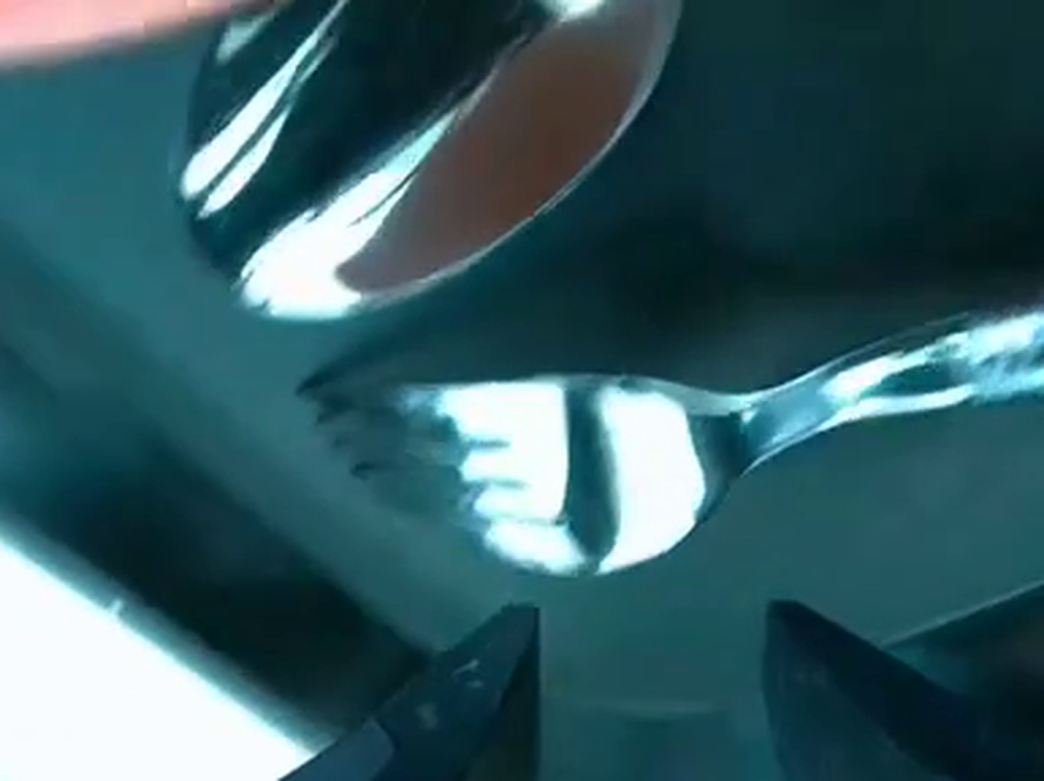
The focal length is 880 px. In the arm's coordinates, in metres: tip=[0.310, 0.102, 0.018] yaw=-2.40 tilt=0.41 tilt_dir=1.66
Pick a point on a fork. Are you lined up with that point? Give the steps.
Fork: at (798, 408)
Spot straight below the gripper: (700, 518)
Error right in the image ≈ 0.012 m
Error up in the image ≈ 0.020 m
Image right, in the arm's axes = (cos(yaw), sin(yaw)) = (cos(-2.40), sin(-2.40)) = (-0.737, -0.675)
Image up, in the arm's axes = (-sin(yaw), cos(yaw)) = (0.675, -0.737)
Move = error right × image right + error up × image up = 0.012 × (-0.737, -0.675) + 0.020 × (0.675, -0.737) = (0.005, -0.023) m
Goal = tip + move = (0.310, 0.102) + (0.005, -0.023) = (0.315, 0.079) m
Distance to move = √(0.005² + (-0.023)²) = 0.024 m
Lined up (within 0.02 m)? 0.024 ≥ 0.02, so no
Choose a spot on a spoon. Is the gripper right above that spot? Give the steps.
Spoon: at (421, 150)
Spot straight below the gripper: (700, 518)
Error right in the image ≈ -0.038 m
Error up in the image ≈ 0.051 m
Image right, in the arm's axes = (cos(yaw), sin(yaw)) = (cos(-2.40), sin(-2.40)) = (-0.737, -0.675)
Image up, in the arm's axes = (-sin(yaw), cos(yaw)) = (0.675, -0.737)
Move = error right × image right + error up × image up = -0.038 × (-0.737, -0.675) + 0.051 × (0.675, -0.737) = (0.062, -0.012) m
Goal = tip + move = (0.310, 0.102) + (0.062, -0.012) = (0.372, 0.090) m
Distance to move = √(0.062² + (-0.012)²) = 0.063 m
Lined up (within 0.02 m)? 0.063 ≥ 0.02, so no
